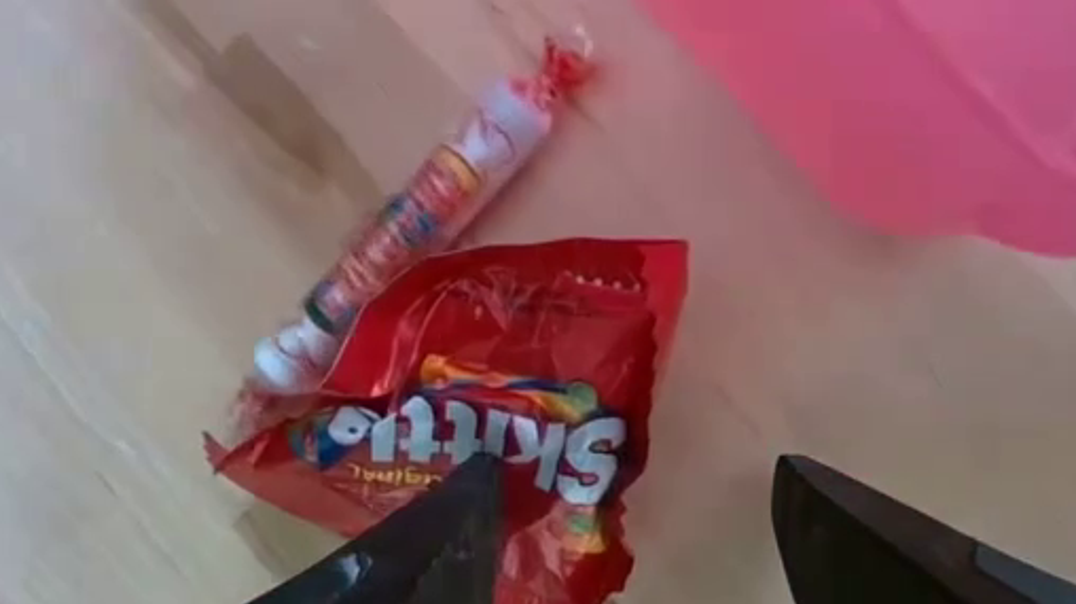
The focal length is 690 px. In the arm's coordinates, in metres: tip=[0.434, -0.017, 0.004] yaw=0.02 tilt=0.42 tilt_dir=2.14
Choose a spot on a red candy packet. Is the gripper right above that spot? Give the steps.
Red candy packet: pixel (490, 431)
Where the gripper would land: (663, 483)
Gap right in the image ≈ -0.024 m
Gap up in the image ≈ 0.010 m
Image right, in the arm's axes = (cos(yaw), sin(yaw)) = (cos(0.02), sin(0.02)) = (1.000, 0.020)
Image up, in the arm's axes = (-sin(yaw), cos(yaw)) = (-0.020, 1.000)
Move = gap right * image right + gap up * image up = -0.024 * (1.000, 0.020) + 0.010 * (-0.020, 1.000) = (-0.024, 0.010) m
New position = tip + move = (0.434, -0.017) + (-0.024, 0.010) = (0.410, -0.007) m
Distance to move = sqrt((-0.024)^2 + 0.010^2) = 0.026 m
Lined up (within 0.02 m)? 0.026 >= 0.02, so no
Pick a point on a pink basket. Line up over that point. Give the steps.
Pink basket: pixel (1017, 104)
Where the gripper would land: (663, 483)
Gap right in the image ≈ 0.055 m
Gap up in the image ≈ 0.061 m
Image right, in the arm's axes = (cos(yaw), sin(yaw)) = (cos(0.02), sin(0.02)) = (1.000, 0.020)
Image up, in the arm's axes = (-sin(yaw), cos(yaw)) = (-0.020, 1.000)
Move = gap right * image right + gap up * image up = 0.055 * (1.000, 0.020) + 0.061 * (-0.020, 1.000) = (0.054, 0.062) m
New position = tip + move = (0.434, -0.017) + (0.054, 0.062) = (0.488, 0.045) m
Distance to move = sqrt(0.054^2 + 0.062^2) = 0.082 m
Lined up before the move (within 0.02 m)? 0.082 >= 0.02, so no
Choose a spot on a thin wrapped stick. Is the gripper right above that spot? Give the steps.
Thin wrapped stick: pixel (414, 200)
Where the gripper would land: (663, 483)
Gap right in the image ≈ -0.040 m
Gap up in the image ≈ 0.048 m
Image right, in the arm's axes = (cos(yaw), sin(yaw)) = (cos(0.02), sin(0.02)) = (1.000, 0.020)
Image up, in the arm's axes = (-sin(yaw), cos(yaw)) = (-0.020, 1.000)
Move = gap right * image right + gap up * image up = -0.040 * (1.000, 0.020) + 0.048 * (-0.020, 1.000) = (-0.041, 0.047) m
New position = tip + move = (0.434, -0.017) + (-0.041, 0.047) = (0.393, 0.030) m
Distance to move = sqrt((-0.041)^2 + 0.047^2) = 0.062 m
Lined up (within 0.02 m)? 0.062 >= 0.02, so no
